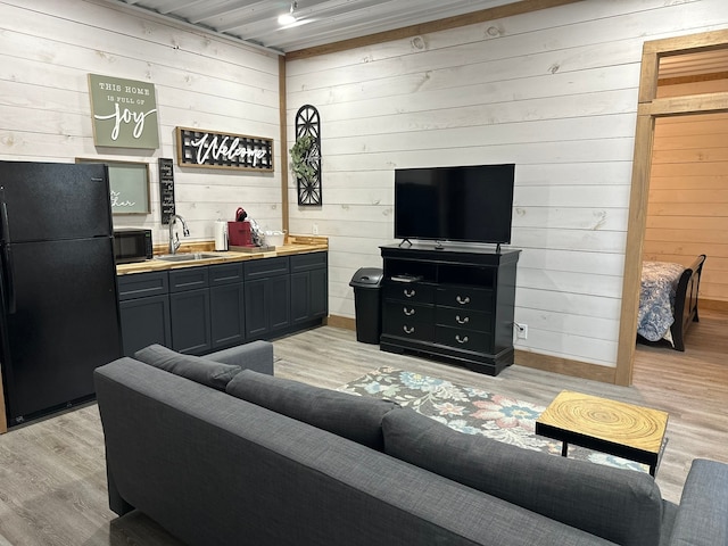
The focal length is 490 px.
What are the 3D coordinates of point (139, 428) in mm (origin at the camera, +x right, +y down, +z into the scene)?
(-874, 604, 1925)

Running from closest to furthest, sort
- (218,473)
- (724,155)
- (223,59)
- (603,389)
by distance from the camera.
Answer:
(218,473), (603,389), (223,59), (724,155)

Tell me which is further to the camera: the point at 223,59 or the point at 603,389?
the point at 223,59

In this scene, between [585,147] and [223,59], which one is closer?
[585,147]

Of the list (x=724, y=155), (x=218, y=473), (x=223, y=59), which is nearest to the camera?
(x=218, y=473)

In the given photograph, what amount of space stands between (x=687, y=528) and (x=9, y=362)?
11.5ft

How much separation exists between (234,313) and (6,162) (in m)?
2.22

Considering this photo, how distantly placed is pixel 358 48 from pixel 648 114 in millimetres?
2833

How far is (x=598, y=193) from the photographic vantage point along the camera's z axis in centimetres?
388

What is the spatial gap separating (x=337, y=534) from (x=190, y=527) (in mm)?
816

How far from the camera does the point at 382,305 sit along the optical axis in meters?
4.83

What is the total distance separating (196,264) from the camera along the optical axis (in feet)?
13.9

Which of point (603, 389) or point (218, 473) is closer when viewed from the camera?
point (218, 473)

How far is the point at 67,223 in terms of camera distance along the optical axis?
3199mm

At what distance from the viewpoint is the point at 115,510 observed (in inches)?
89.7

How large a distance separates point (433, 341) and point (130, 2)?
3.87 m

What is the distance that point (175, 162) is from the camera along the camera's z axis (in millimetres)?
4668

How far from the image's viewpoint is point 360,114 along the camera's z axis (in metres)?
5.16

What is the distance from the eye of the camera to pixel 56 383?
3.27 metres

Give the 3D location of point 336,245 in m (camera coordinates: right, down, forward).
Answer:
(-0.31, -0.31, 5.55)

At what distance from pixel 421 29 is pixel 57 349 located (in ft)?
13.2

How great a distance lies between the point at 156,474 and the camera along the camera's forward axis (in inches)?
76.0

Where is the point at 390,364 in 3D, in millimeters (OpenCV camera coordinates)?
(237, 812, 4387)
